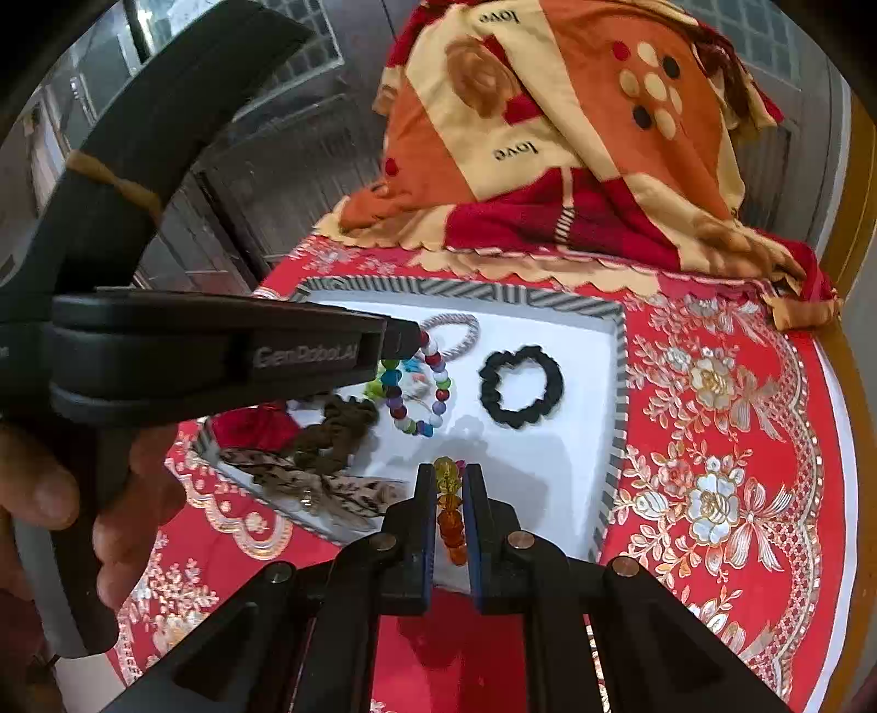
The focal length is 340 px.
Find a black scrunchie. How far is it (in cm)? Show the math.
Location: (497, 360)
Edge pixels: (481, 395), (562, 379)
Span in pixels = sqrt((562 - 481)^2 + (395 - 379)^2) = 83 px
True span: about 6.2 cm
Depth = focal length * true span / span in pixels = 340 * 6.2 / 83 = 25.4 cm
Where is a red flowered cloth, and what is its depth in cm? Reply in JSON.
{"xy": [701, 456], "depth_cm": 19.0}
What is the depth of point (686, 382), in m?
0.226
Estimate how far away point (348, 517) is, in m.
0.210
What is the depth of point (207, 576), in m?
0.210
